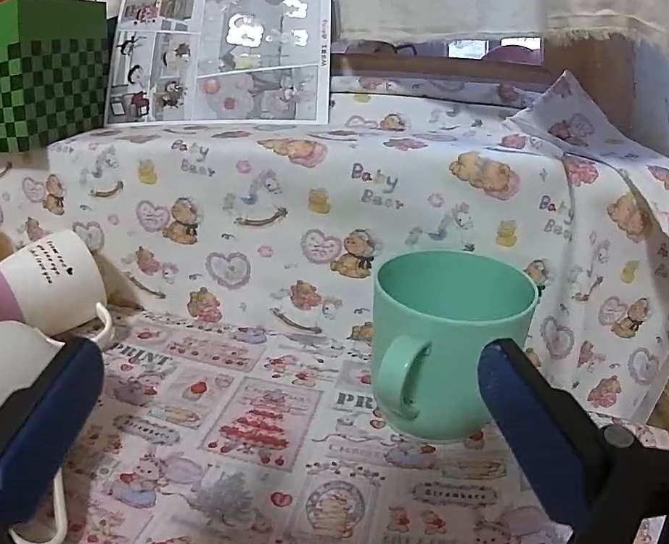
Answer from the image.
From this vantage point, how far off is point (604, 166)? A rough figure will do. It's about 261 mm away.
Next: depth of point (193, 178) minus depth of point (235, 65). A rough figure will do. -64 mm, approximately.
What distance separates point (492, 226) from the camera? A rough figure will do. 288 mm.
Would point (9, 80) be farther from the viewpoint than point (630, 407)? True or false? false
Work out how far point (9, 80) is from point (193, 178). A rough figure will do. About 183 mm apart.
